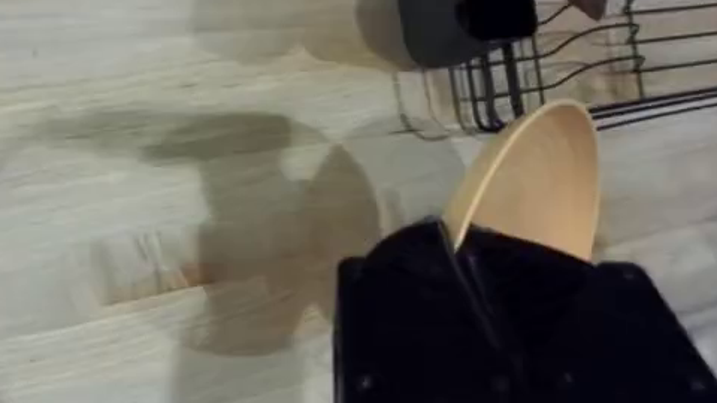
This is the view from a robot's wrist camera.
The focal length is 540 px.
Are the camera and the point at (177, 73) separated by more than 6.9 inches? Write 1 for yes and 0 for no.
1
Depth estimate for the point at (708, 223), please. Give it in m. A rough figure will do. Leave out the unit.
0.58
